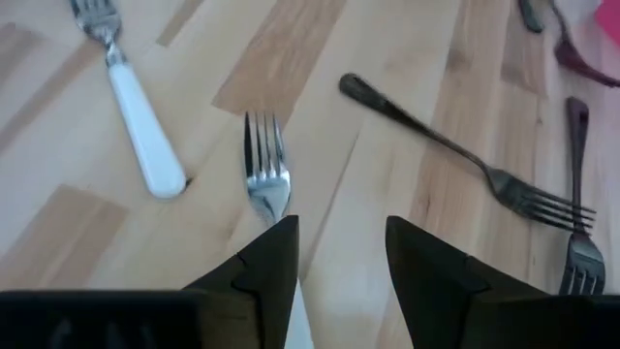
- how far sideways is the dark fork at x=543, y=207 from the tool tip
A) right by 13.5 cm B) left by 13.5 cm
- A)
- If the hand keeps moving straight where it points, how far until the fingertips are level with the dark fork at x=543, y=207?
A) 13.0 cm B) 20.9 cm C) 8.1 cm
- C)
